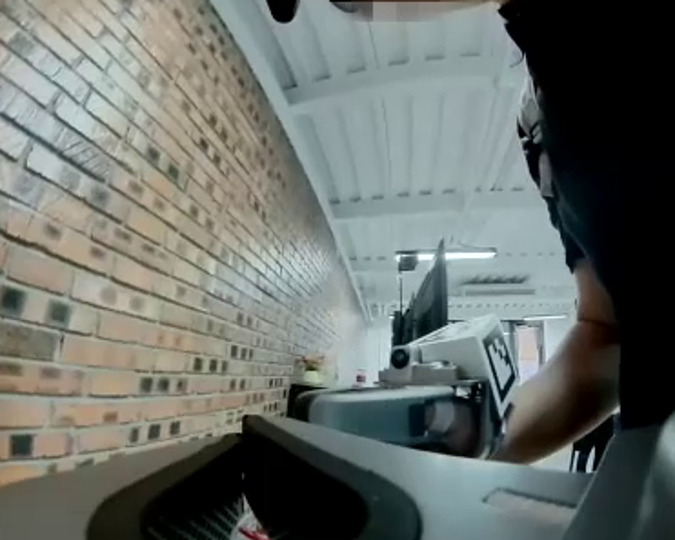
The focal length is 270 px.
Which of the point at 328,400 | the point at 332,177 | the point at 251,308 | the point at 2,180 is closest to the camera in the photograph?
the point at 328,400

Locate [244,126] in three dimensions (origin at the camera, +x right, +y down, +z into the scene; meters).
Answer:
(-0.359, -0.624, 1.059)

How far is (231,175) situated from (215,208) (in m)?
0.192

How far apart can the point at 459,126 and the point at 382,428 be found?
263.1cm

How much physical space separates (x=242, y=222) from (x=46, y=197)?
735 millimetres

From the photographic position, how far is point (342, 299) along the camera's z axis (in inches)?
135.17

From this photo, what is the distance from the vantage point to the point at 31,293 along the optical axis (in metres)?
0.260

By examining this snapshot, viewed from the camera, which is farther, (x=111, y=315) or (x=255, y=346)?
(x=255, y=346)

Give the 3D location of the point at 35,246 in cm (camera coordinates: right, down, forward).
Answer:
(-47.6, -5.0, 26.9)

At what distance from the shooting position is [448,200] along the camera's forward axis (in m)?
3.145

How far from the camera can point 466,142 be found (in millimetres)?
2402

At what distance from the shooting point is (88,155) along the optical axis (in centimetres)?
37.2

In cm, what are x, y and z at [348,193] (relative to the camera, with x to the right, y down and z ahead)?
(13.8, -83.5, 307.0)

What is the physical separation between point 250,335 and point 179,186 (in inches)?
25.54

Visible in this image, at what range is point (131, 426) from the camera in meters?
0.441

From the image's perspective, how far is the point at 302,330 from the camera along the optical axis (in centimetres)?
178.4

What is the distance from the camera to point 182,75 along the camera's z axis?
662 millimetres

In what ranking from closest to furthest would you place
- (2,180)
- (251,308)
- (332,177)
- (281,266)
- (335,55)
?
(2,180), (251,308), (281,266), (335,55), (332,177)

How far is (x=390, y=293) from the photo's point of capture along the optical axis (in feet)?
14.759

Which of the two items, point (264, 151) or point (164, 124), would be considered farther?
point (264, 151)

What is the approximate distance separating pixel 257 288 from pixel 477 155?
2.431 m

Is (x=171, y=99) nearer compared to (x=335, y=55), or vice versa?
(x=171, y=99)

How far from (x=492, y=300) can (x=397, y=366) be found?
19.413 ft
